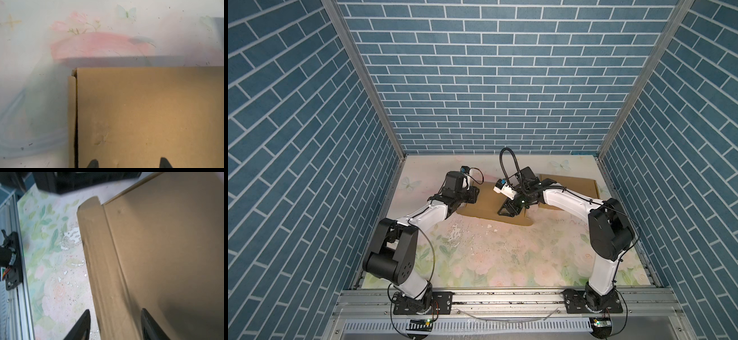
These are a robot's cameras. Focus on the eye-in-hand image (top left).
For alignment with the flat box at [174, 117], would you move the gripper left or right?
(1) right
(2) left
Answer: (1)
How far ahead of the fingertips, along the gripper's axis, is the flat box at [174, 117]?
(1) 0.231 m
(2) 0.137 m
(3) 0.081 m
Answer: (3)
